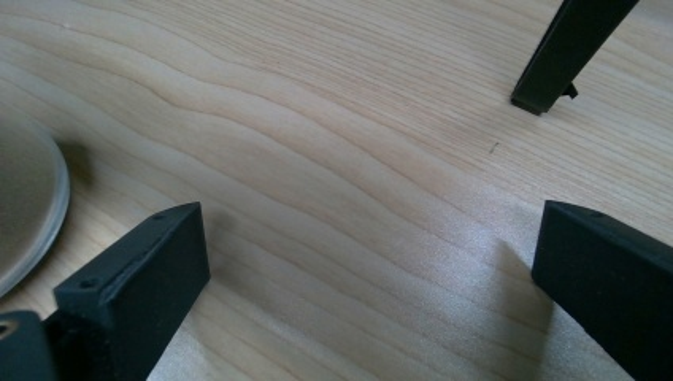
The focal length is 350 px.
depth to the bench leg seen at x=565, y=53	4 in.
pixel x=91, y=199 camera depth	4 in.
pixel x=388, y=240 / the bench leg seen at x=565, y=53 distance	3 in.
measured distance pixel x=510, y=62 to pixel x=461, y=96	1 in.
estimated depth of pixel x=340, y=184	4 in.
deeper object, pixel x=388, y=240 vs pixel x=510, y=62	Pixel x=510, y=62.
